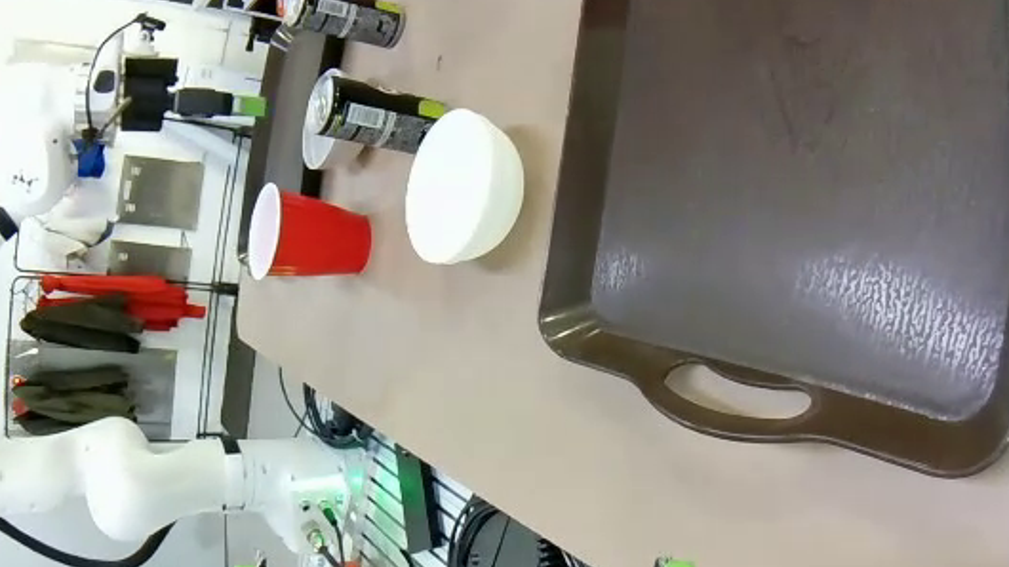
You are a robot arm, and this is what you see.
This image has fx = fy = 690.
Q1. Which side border of the image, right or left, has more space between it and the red cup?
A1. Right

Q2. Would swinging the camera right bring the red cup closer to the middle of the image?
A2. No

